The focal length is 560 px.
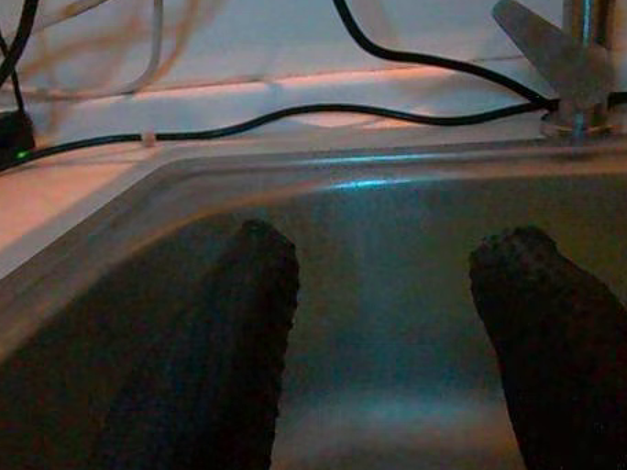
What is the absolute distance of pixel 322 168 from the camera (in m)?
0.310

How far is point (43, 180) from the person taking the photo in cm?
36.1

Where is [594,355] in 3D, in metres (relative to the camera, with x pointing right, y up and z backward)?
(0.035, -0.015, -0.066)

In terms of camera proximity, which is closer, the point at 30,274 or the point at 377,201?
the point at 30,274

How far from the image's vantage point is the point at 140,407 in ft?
0.207

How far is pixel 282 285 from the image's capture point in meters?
0.091

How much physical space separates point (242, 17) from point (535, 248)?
0.331 metres

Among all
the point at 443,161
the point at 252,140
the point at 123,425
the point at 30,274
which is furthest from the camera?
the point at 252,140

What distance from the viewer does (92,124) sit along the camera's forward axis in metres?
0.410

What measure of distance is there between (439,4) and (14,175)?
304 mm

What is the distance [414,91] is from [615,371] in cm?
30.3

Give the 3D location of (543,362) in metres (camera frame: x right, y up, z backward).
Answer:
(0.032, -0.017, -0.074)

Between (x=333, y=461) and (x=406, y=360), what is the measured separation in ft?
0.248

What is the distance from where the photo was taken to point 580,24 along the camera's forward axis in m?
0.272

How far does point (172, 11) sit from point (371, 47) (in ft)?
0.509

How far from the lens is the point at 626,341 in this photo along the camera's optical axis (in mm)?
67

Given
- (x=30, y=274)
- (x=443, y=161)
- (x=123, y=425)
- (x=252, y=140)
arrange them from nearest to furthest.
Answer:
1. (x=123, y=425)
2. (x=30, y=274)
3. (x=443, y=161)
4. (x=252, y=140)

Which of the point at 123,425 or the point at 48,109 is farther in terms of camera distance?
the point at 48,109

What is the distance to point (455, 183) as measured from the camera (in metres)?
0.278

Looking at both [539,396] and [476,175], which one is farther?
[476,175]

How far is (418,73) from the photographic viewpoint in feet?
1.124

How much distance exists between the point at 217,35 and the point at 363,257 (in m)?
0.194

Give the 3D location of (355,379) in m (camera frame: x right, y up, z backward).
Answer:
(0.025, -0.087, -0.335)
